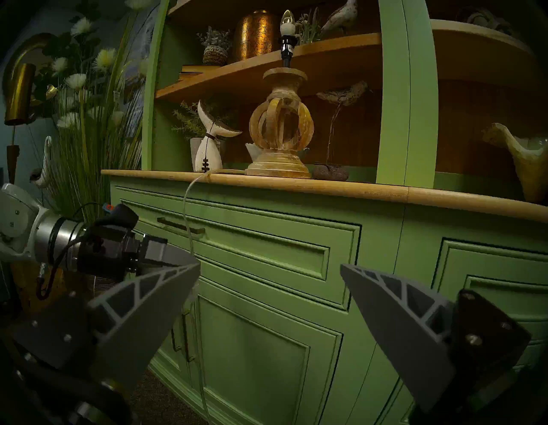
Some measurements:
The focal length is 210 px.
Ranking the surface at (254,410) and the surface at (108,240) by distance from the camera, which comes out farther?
the surface at (254,410)
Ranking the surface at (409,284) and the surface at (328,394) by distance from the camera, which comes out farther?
the surface at (328,394)
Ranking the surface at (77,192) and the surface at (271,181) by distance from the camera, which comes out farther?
the surface at (77,192)
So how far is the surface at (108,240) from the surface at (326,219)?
12.2 inches
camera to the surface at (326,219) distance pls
12.2 inches
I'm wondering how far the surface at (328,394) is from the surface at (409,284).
16.3 inches
